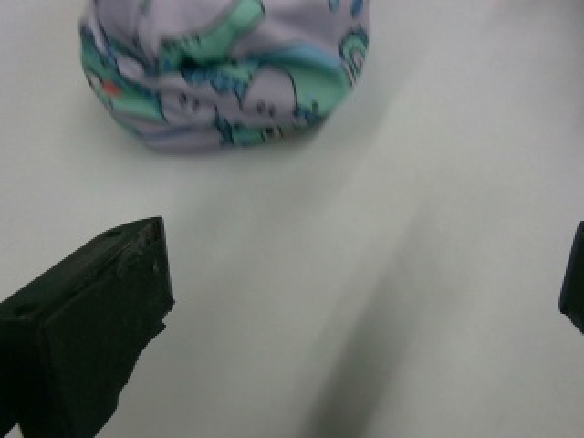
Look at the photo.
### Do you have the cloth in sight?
Yes.

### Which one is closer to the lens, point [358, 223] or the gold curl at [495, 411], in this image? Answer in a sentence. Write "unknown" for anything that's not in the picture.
unknown

